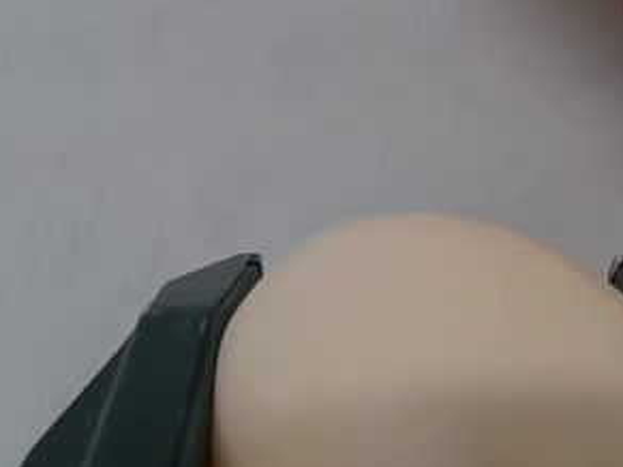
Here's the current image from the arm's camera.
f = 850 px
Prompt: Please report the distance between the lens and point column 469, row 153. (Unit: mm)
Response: approx. 133 mm

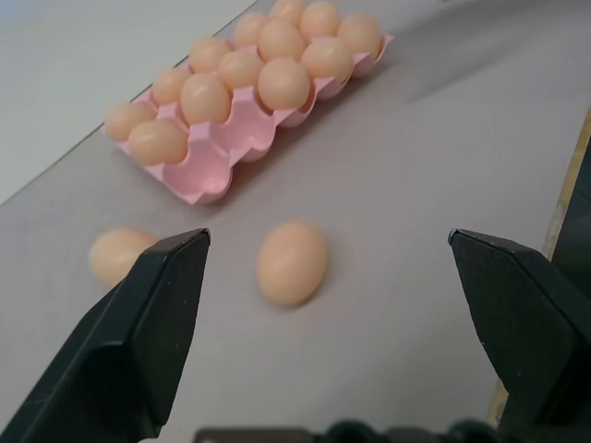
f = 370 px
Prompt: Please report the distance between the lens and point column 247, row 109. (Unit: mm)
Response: approx. 276 mm

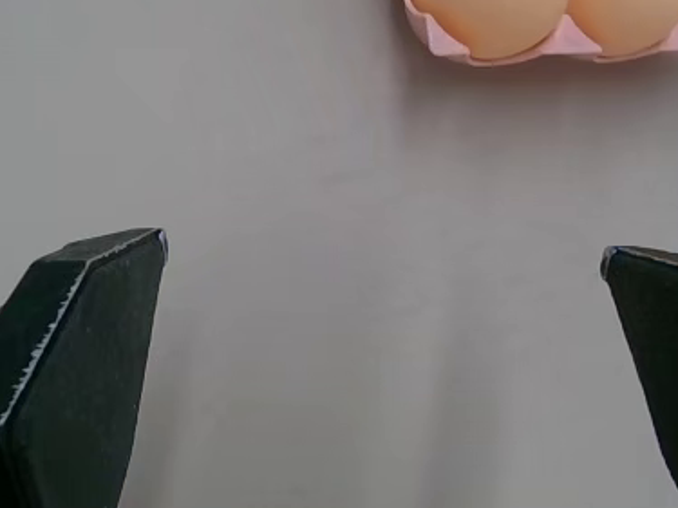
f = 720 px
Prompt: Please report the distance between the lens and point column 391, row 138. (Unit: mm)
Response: approx. 209 mm

